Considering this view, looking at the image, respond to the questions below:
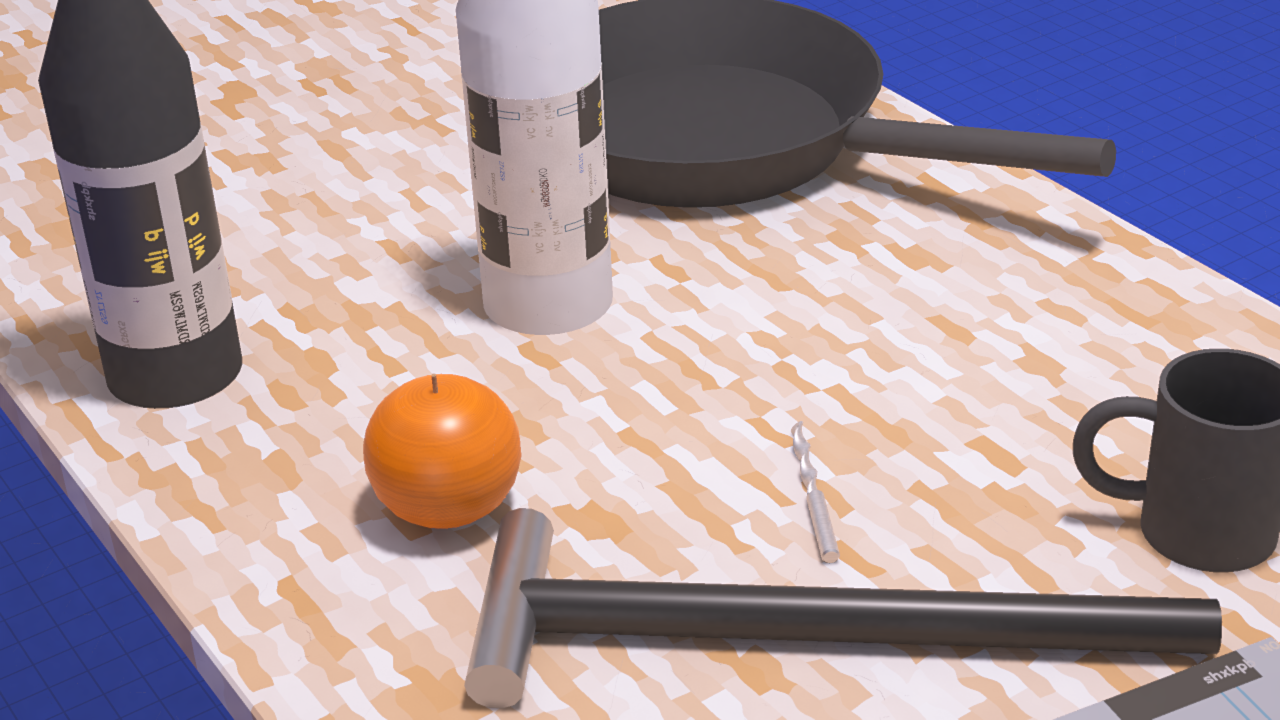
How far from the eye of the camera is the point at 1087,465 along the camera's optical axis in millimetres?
986

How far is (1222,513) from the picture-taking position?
3.132ft

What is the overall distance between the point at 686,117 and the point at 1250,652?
2.073ft

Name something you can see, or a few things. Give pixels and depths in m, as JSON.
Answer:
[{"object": "pan", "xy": [769, 102], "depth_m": 1.376}]

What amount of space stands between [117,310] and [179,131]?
0.108 m

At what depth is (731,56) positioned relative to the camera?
4.664 feet

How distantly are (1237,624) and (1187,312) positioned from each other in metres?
0.262

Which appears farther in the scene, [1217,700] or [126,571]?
[126,571]

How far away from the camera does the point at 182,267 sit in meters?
1.074

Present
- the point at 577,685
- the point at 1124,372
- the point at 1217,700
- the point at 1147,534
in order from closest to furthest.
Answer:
the point at 1217,700 → the point at 577,685 → the point at 1147,534 → the point at 1124,372

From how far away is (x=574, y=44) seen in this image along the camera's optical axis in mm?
1069

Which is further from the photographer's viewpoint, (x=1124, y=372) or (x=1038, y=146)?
(x=1038, y=146)

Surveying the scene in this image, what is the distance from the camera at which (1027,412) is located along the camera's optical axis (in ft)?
3.561

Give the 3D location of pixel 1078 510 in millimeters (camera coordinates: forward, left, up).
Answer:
(1017, -218, -75)

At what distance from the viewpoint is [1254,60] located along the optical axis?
344.9 cm

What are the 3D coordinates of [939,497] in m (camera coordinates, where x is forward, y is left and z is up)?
(1.029, -0.151, -0.069)

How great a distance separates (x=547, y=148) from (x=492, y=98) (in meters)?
0.040

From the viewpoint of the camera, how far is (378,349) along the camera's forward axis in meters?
1.156
